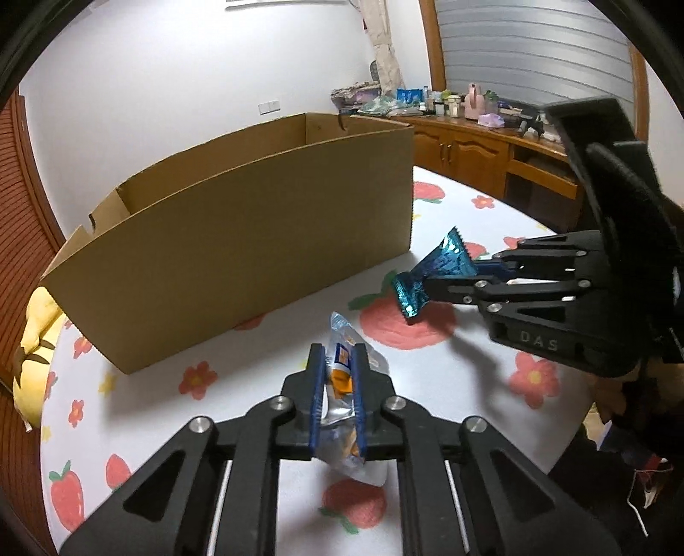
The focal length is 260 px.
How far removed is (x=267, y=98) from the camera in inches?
62.84

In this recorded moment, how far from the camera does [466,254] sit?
0.163m

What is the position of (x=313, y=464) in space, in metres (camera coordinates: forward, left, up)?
(0.122, 0.015, -0.102)

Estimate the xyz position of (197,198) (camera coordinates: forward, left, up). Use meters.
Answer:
(0.129, 0.082, 0.049)

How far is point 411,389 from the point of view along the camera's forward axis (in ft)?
0.495

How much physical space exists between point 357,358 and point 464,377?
3.54 inches

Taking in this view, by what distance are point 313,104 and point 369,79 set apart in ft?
2.049

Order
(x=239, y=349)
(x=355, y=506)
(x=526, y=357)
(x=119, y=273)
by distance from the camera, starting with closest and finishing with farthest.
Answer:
1. (x=355, y=506)
2. (x=119, y=273)
3. (x=526, y=357)
4. (x=239, y=349)

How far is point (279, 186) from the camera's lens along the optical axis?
5.95 inches

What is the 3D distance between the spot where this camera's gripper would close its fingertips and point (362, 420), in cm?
5.8

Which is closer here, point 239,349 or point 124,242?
point 124,242

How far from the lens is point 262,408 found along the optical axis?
0.241 ft

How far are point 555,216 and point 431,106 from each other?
3.556 ft

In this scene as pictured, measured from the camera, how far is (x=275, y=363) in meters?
0.177

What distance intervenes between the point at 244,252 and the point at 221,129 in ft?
6.460

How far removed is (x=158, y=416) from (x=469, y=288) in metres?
0.238

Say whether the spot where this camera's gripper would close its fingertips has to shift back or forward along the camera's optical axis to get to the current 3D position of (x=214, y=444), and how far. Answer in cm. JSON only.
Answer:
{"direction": "back", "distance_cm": 7.0}

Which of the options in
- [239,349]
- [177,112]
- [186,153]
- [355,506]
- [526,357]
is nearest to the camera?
[355,506]

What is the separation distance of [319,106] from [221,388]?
90.12 inches

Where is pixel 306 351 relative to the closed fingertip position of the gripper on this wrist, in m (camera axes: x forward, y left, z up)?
(0.052, 0.024, -0.013)

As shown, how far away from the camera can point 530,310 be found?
0.098 m

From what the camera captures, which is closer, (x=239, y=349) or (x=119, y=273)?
(x=119, y=273)

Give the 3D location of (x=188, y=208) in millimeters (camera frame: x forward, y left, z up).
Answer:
(130, 88, 44)

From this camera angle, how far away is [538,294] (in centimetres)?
10.1

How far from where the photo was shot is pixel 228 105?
1481mm

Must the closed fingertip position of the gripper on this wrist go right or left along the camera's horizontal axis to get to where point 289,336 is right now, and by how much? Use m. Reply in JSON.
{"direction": "left", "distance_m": 0.038}

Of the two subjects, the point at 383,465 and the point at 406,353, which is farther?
the point at 406,353
